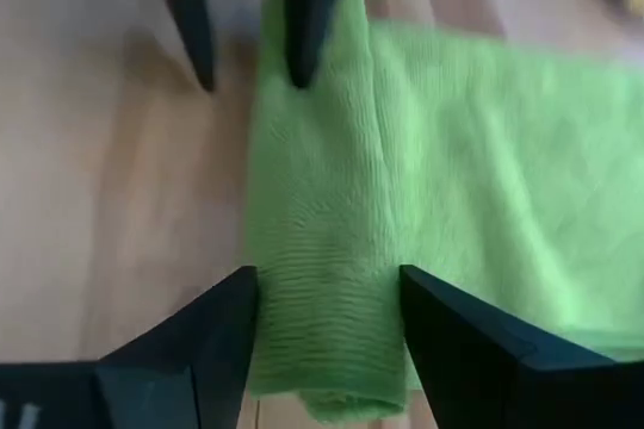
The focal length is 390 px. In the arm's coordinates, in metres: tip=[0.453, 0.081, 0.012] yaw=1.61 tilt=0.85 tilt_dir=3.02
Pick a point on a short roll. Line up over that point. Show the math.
Short roll: pixel (324, 298)
Where the gripper would land: (329, 281)
Offset right in the image ~ -0.003 m
Offset up in the image ~ -0.007 m
Image right, in the arm's axes = (cos(yaw), sin(yaw)) = (cos(1.61), sin(1.61)) = (-0.039, 0.999)
Image up, in the arm's axes = (-sin(yaw), cos(yaw)) = (-0.999, -0.039)
Move = offset right * image right + offset up * image up = -0.003 * (-0.039, 0.999) + (-0.007) * (-0.999, -0.039) = (0.007, -0.003) m
Goal = tip + move = (0.453, 0.081) + (0.007, -0.003) = (0.460, 0.078) m
Length of the move = sqrt(0.007**2 + (-0.003)**2) = 0.008 m
Lined up already (within 0.02 m)? 0.008 < 0.02, so yes
